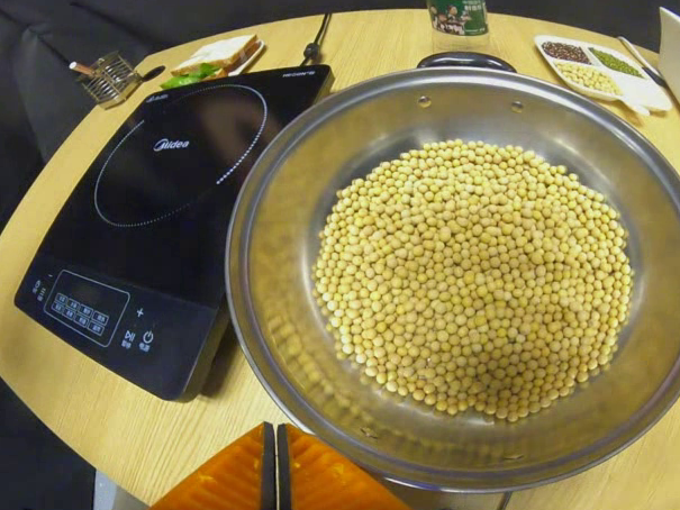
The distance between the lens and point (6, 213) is 60 cm.
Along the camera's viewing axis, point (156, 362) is 18 cm out.
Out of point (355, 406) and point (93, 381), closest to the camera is point (355, 406).
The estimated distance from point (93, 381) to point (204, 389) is 11 cm.
